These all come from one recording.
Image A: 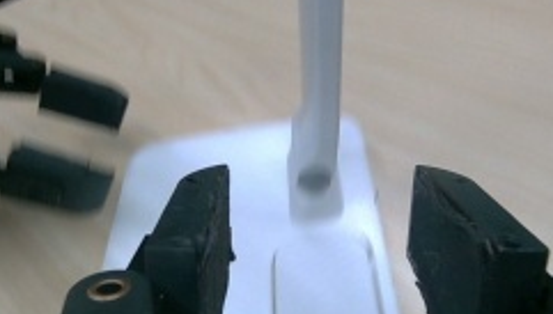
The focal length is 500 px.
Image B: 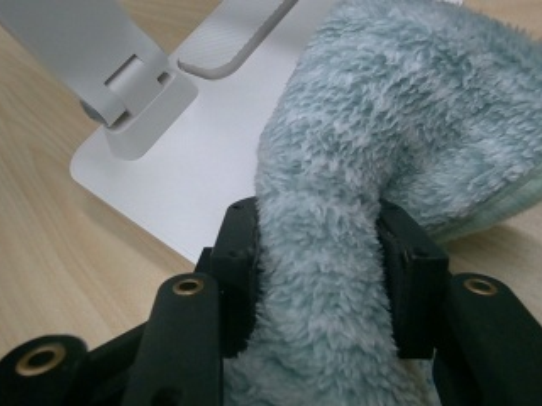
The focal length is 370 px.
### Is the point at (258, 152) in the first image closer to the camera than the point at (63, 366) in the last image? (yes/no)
no

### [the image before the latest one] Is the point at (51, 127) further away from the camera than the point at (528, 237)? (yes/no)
yes

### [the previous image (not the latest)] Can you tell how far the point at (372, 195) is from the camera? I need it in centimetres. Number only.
22.2

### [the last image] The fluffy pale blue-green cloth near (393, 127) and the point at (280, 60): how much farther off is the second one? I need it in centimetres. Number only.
9.0

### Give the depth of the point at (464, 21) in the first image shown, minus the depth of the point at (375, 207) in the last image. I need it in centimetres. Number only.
24.6

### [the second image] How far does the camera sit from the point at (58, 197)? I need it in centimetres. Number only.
18.9

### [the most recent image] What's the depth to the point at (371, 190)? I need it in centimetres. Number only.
8.4

